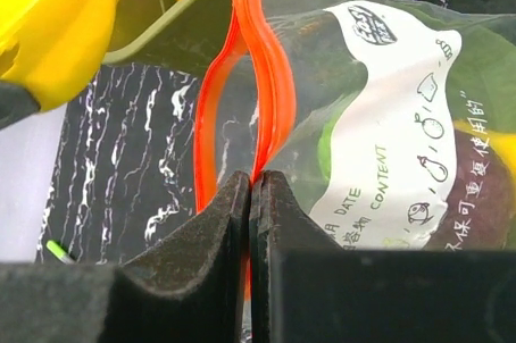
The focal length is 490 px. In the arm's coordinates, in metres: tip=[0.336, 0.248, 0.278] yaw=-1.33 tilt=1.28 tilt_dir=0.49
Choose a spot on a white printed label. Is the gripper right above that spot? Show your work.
White printed label: pixel (381, 205)
Where the gripper would land: (498, 234)
Offset right in the image ≈ 0.020 m (measured parallel to the ground, though from here the point appears left of the landing spot)
Offset up in the image ≈ -0.005 m (measured parallel to the ground, though from here the point appears above the landing spot)
Image right, in the arm's axes = (cos(yaw), sin(yaw)) = (cos(-1.33), sin(-1.33)) = (0.238, -0.971)
Image up, in the arm's axes = (-sin(yaw), cos(yaw)) = (0.971, 0.238)
Move = offset right × image right + offset up × image up = 0.020 × (0.238, -0.971) + (-0.005) × (0.971, 0.238) = (0.000, -0.021) m
New position = tip + move = (0.336, 0.248) + (0.000, -0.021) = (0.336, 0.227) m
Length of the move = √(0.000² + (-0.021)²) = 0.021 m
Lined up (within 0.02 m)? 0.021 ≥ 0.02, so no
